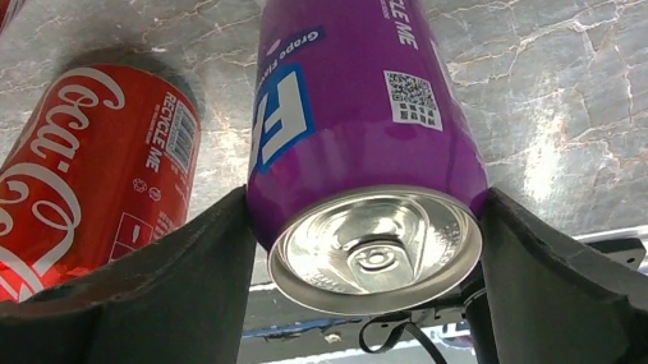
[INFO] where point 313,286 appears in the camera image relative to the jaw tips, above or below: below
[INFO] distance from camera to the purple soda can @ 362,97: 0.12 m
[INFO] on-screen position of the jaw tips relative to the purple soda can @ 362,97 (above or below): below
